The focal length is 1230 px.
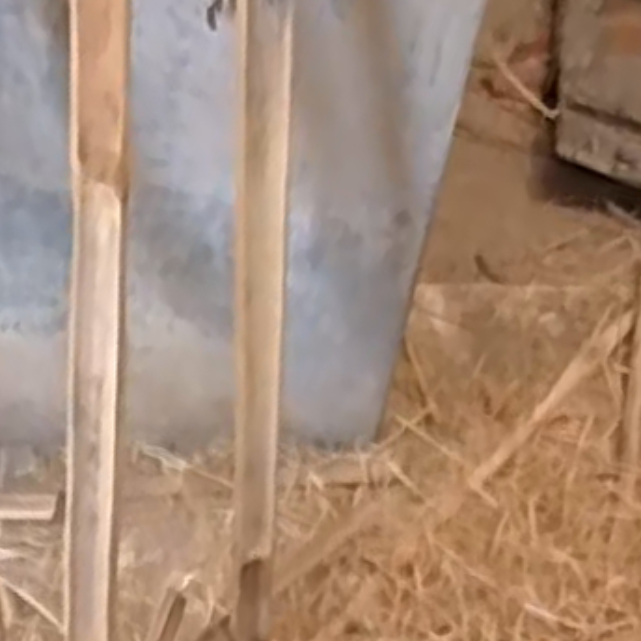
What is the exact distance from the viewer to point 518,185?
148.7cm

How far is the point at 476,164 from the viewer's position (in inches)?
59.40

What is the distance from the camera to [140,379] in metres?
1.08

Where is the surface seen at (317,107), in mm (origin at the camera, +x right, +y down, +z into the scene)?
(-2, -151, 898)

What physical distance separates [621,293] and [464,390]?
9.19 inches

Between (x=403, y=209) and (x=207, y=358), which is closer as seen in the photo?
(x=403, y=209)

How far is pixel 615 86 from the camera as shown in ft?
5.09

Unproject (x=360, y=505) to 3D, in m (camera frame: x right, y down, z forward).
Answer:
(0.038, 0.176, 1.154)

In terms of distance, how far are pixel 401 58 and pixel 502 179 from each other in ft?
2.13

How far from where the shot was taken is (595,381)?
128.1 cm

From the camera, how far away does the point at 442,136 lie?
3.022 feet

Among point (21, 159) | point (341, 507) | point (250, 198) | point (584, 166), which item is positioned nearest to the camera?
point (250, 198)

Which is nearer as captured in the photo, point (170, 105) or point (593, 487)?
point (170, 105)

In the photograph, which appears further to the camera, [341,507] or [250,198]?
[341,507]

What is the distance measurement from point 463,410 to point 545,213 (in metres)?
0.33

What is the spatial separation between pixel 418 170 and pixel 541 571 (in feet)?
1.30

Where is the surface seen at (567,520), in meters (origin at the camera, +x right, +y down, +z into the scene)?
(0.231, 0.188, 1.149)

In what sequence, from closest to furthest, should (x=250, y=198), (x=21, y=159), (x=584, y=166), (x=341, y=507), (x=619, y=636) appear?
(x=250, y=198) < (x=21, y=159) < (x=619, y=636) < (x=341, y=507) < (x=584, y=166)

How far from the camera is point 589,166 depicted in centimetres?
143.0

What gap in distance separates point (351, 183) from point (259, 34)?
0.23m

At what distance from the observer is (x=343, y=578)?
1.10m

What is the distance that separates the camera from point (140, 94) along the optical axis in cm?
85.1

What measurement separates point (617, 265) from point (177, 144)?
0.67 meters
